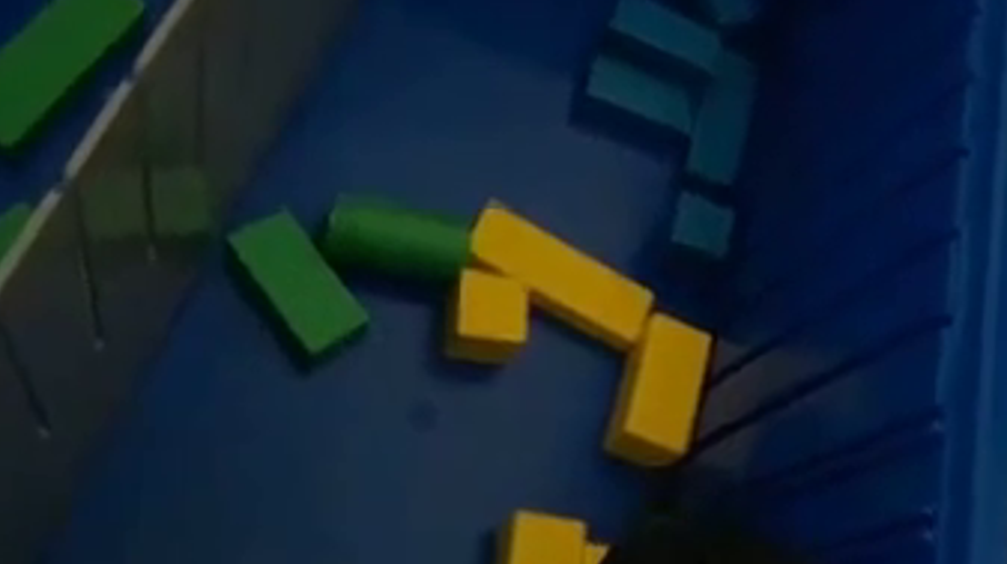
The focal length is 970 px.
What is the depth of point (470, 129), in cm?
46.5
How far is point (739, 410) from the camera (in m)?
0.395
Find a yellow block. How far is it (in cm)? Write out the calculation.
Pixel: (587, 293)
Endpoints: (475, 231), (641, 325)
Apparent span = √((641 - 475)² + (325 - 231)²) = 191 px
Physical span ≈ 8.7 cm
Depth = focal length · physical span / apparent span = 970 · 8.7 / 191 = 44.2 cm
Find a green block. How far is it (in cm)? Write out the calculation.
Pixel: (91, 19)
Endpoints: (20, 34), (75, 89)
Apparent span = √((75 - 20)² + (89 - 34)²) = 78 px
Physical span ≈ 3.1 cm
Depth = focal length · physical span / apparent span = 970 · 3.1 / 78 = 38.6 cm
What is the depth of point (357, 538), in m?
0.385
